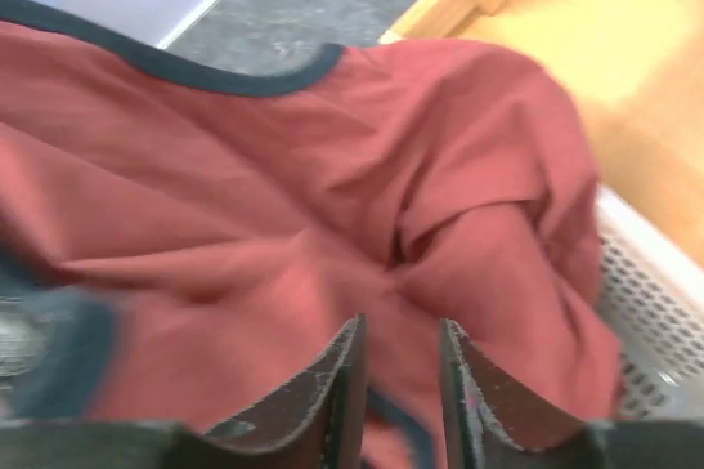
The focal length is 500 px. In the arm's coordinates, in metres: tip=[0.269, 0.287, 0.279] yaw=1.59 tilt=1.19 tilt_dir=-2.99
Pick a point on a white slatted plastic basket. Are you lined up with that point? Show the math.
White slatted plastic basket: pixel (699, 357)
Going straight down, the gripper lands at: (507, 385)
Gap right in the image ≈ 0.124 m
Gap up in the image ≈ 0.011 m
Image right, in the arm's axes = (cos(yaw), sin(yaw)) = (cos(1.59), sin(1.59)) = (-0.019, 1.000)
Image up, in the arm's axes = (-sin(yaw), cos(yaw)) = (-1.000, -0.019)
Move = gap right · image right + gap up · image up = 0.124 · (-0.019, 1.000) + 0.011 · (-1.000, -0.019) = (-0.013, 0.124) m
Target = tip + move = (0.269, 0.287) + (-0.013, 0.124) = (0.256, 0.411) m
Distance to move = √((-0.013)² + 0.124²) = 0.125 m
Lined up (within 0.02 m)? 0.125 ≥ 0.02, so no
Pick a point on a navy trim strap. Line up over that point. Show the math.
Navy trim strap: pixel (315, 68)
Going straight down, the gripper lands at: (507, 385)
Gap right in the image ≈ -0.091 m
Gap up in the image ≈ 0.191 m
Image right, in the arm's axes = (cos(yaw), sin(yaw)) = (cos(1.59), sin(1.59)) = (-0.019, 1.000)
Image up, in the arm's axes = (-sin(yaw), cos(yaw)) = (-1.000, -0.019)
Move = gap right · image right + gap up · image up = -0.091 · (-0.019, 1.000) + 0.191 · (-1.000, -0.019) = (-0.189, -0.095) m
Target = tip + move = (0.269, 0.287) + (-0.189, -0.095) = (0.080, 0.192) m
Distance to move = √((-0.189)² + (-0.095)²) = 0.212 m
Lined up to begin with (within 0.02 m)? 0.212 ≥ 0.02, so no
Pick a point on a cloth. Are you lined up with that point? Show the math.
Cloth: pixel (407, 184)
Going straight down, the gripper lands at: (507, 385)
Gap right in the image ≈ -0.034 m
Gap up in the image ≈ 0.106 m
Image right, in the arm's axes = (cos(yaw), sin(yaw)) = (cos(1.59), sin(1.59)) = (-0.019, 1.000)
Image up, in the arm's axes = (-sin(yaw), cos(yaw)) = (-1.000, -0.019)
Move = gap right · image right + gap up · image up = -0.034 · (-0.019, 1.000) + 0.106 · (-1.000, -0.019) = (-0.105, -0.036) m
Target = tip + move = (0.269, 0.287) + (-0.105, -0.036) = (0.164, 0.251) m
Distance to move = √((-0.105)² + (-0.036)²) = 0.111 m
Lined up (within 0.02 m)? 0.111 ≥ 0.02, so no
